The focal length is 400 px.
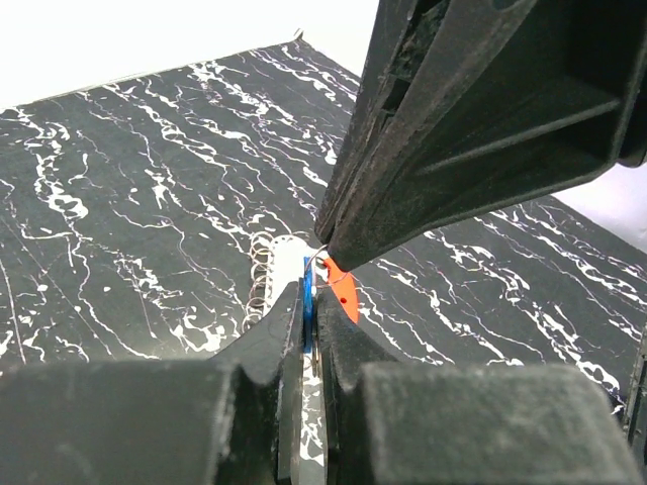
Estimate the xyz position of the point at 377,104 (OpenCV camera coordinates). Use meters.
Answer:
(0.015, -0.035, 0.098)

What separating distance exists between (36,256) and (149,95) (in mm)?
291

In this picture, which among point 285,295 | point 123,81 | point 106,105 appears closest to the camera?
point 285,295

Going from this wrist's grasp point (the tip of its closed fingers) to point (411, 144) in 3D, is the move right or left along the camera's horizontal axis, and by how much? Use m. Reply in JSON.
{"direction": "right", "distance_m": 0.024}

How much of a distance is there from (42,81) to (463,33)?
1.899ft

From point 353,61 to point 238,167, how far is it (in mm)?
405

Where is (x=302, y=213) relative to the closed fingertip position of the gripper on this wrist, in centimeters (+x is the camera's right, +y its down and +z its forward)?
(-1.3, -5.5, 30.4)

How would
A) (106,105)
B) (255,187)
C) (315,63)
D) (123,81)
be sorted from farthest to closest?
(315,63) → (123,81) → (106,105) → (255,187)

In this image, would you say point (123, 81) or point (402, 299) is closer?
point (402, 299)

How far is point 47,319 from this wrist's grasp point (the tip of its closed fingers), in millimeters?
267

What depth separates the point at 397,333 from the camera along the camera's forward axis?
0.376 meters

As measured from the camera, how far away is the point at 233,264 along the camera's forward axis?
38.6 cm

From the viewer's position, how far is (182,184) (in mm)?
440

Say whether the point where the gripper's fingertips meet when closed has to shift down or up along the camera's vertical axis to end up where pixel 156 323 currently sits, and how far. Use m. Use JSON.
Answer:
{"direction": "down", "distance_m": 0.046}

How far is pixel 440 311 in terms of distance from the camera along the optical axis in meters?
0.405

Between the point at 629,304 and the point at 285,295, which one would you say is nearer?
the point at 285,295

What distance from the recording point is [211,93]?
57.6 centimetres

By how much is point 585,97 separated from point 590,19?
0.054 feet

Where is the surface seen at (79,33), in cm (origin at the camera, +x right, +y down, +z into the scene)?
(-30.0, -26.8, 49.6)

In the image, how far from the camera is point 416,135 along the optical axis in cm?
8.9

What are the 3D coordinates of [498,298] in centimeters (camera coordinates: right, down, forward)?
(20.2, 5.9, 43.7)

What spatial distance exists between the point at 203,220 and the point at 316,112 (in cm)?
28.7

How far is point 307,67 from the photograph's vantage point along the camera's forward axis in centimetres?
70.1

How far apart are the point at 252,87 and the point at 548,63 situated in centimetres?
58.0

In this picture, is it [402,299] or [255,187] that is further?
[255,187]

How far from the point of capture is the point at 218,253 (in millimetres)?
390

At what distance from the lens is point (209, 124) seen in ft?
1.717
